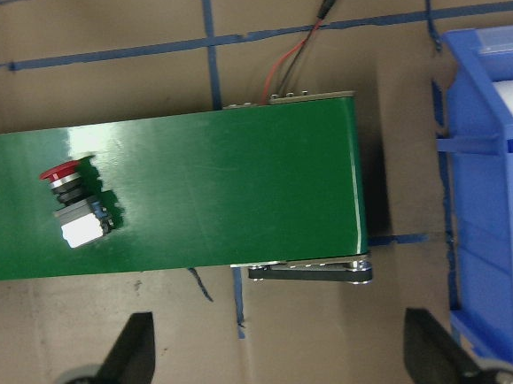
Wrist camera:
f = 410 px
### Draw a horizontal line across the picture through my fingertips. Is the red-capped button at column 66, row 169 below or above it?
above

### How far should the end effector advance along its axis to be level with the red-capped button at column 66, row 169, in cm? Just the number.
23.7

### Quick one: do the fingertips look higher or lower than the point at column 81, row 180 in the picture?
lower

